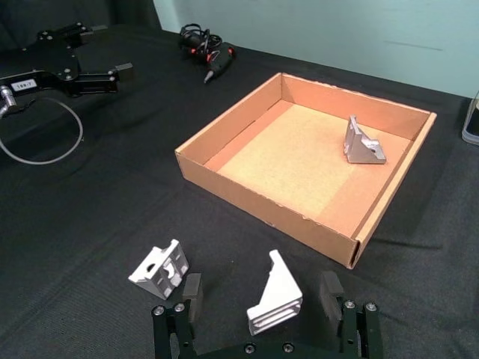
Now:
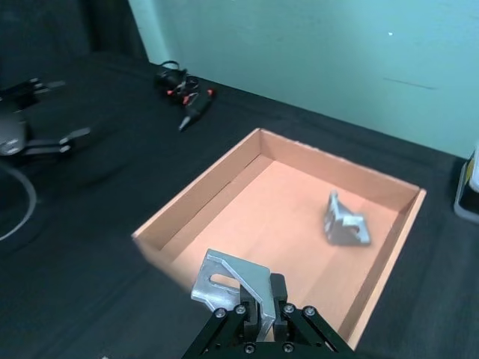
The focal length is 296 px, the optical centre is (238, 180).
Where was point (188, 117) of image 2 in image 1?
[211, 71]
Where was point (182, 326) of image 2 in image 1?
[221, 225]
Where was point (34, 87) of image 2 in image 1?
[79, 30]
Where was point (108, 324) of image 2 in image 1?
[156, 226]
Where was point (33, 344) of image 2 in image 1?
[93, 240]
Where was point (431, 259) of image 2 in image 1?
[441, 173]
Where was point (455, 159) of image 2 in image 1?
[462, 100]
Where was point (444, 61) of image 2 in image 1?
[453, 20]
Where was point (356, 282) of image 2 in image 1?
[374, 190]
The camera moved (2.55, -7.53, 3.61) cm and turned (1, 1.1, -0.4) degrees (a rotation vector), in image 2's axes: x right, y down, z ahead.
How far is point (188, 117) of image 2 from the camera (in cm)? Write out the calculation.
Same point in image 1: (211, 71)
Lens distortion: small
With the camera's turn undone = (211, 71) rotated by (-1, -1.1, 0.4) degrees = (206, 76)
Parallax in y = 76 - 117 = -41 px
Pixels from centre = 76 - 180 = -104 px
Depth = (focal length · move down - pixels from centre · move ahead) / parallax = (296 · (-7.53) - (-104) · 3.61) / (-41) = (-2228.88 - (-375.44)) / (-41) = -1853.44 / (-41) = 45.2 cm
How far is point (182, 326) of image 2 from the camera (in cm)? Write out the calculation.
Same point in image 1: (221, 225)
Lens distortion: small
With the camera's turn undone = (221, 225) rotated by (-1, -1.1, 0.4) degrees = (215, 230)
Parallax in y = 230 - 326 = -96 px
Pixels from centre = 230 - 180 = 50 px
Depth = (focal length · move down - pixels from centre · move ahead) / parallax = (296 · (-7.53) - 50 · 3.61) / (-96) = (-2228.88 - 180.5) / (-96) = -2409.38 / (-96) = 25.1 cm
